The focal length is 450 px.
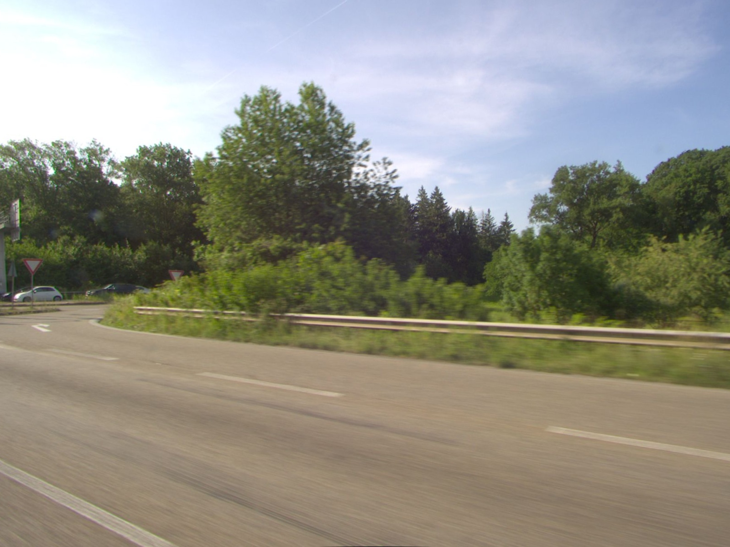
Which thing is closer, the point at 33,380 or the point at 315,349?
the point at 33,380

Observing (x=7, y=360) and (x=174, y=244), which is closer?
(x=7, y=360)

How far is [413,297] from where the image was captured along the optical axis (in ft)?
40.6

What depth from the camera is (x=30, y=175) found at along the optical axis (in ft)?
229

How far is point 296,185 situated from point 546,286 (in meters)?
22.4

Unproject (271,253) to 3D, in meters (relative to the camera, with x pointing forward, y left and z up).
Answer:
(19.65, 4.09, 0.82)

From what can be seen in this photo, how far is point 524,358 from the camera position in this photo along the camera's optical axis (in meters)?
8.82

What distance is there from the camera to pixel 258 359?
31.6 ft

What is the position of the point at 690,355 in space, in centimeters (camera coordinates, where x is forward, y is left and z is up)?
(735, -544, -132)

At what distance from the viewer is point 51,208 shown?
71.3 m

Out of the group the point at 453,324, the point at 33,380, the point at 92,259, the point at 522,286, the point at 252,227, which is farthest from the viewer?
the point at 92,259

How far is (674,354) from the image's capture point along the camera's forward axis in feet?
25.6

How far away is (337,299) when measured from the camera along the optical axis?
13851mm

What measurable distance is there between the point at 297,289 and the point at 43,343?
23.7 feet

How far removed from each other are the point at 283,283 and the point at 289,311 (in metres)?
2.61

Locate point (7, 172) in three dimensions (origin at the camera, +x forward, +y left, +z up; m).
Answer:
(71.05, 55.51, 15.01)

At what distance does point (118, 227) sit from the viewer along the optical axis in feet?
232

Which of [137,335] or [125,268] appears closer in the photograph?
[137,335]

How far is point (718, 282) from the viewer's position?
131ft

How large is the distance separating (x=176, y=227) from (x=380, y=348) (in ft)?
242

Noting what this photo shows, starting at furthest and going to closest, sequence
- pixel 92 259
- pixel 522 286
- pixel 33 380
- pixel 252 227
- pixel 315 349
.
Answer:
pixel 92 259
pixel 522 286
pixel 252 227
pixel 315 349
pixel 33 380

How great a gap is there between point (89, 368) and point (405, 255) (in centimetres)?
1699

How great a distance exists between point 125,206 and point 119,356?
69883mm
